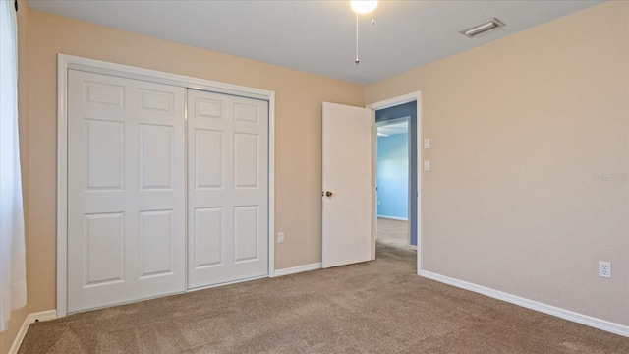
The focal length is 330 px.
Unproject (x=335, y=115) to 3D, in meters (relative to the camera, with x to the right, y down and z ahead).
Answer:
(0.26, -0.75, 4.00)

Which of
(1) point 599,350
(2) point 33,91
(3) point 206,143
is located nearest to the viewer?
(1) point 599,350

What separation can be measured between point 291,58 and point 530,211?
2.67 m

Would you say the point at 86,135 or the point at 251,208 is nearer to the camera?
the point at 86,135

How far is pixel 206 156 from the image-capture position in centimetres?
325

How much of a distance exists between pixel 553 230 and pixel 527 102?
1.08 meters

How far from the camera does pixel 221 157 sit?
3336mm

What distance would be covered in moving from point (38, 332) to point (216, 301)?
122 cm

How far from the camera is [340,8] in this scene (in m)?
2.43

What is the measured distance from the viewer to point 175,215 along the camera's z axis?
10.1 feet

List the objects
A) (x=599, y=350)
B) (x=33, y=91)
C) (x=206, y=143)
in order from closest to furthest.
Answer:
(x=599, y=350)
(x=33, y=91)
(x=206, y=143)

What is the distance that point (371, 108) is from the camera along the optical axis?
14.2 ft

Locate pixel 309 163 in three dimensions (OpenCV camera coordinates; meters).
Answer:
(-0.06, -0.16, 3.90)

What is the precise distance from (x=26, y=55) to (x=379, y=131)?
7272 millimetres

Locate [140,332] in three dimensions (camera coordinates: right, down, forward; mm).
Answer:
(-1230, 1098, 2299)

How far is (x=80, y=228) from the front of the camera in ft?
8.70

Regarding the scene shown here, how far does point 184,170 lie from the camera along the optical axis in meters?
3.10

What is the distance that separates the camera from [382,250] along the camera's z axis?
501 centimetres

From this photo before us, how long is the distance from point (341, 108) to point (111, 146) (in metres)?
2.50

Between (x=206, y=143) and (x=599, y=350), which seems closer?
(x=599, y=350)

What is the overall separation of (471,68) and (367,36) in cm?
111

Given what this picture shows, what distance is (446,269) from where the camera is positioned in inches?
134

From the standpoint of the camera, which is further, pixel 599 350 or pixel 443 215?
pixel 443 215
